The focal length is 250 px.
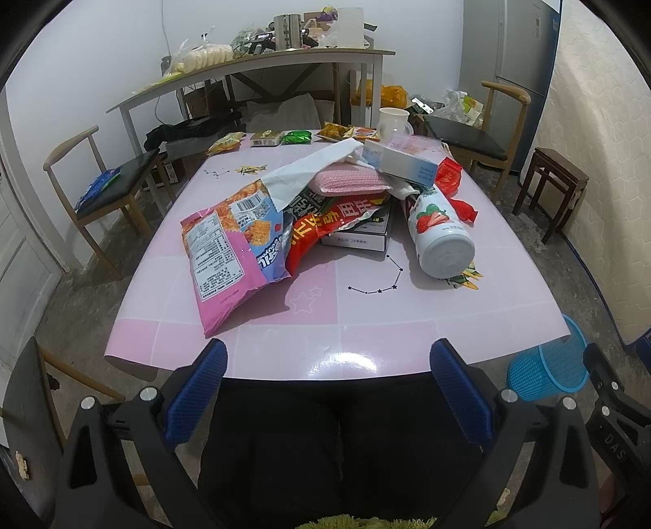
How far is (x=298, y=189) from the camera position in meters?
0.263

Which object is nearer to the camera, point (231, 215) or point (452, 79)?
point (231, 215)

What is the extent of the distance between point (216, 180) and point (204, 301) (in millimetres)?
298

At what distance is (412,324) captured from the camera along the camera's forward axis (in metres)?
0.227

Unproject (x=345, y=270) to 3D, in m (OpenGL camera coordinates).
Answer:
(0.022, 0.004, -0.273)

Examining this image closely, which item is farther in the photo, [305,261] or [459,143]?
[459,143]

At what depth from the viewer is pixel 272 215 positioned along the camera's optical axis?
27.9 cm

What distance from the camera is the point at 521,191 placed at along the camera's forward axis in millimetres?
1005

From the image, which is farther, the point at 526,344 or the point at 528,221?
the point at 528,221

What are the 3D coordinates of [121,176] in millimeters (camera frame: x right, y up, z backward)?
(-827, 398, -702)

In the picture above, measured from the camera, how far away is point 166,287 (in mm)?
261

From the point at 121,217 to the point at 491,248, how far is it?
1885 mm

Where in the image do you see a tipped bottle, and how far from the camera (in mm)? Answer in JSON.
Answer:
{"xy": [441, 234], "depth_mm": 220}

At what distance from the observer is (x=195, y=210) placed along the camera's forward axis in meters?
0.368

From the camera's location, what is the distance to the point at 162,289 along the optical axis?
26.0 cm

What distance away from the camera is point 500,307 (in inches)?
9.03

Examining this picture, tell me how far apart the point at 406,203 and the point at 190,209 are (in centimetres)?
34.0

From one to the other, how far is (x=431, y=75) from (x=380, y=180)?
2058 millimetres
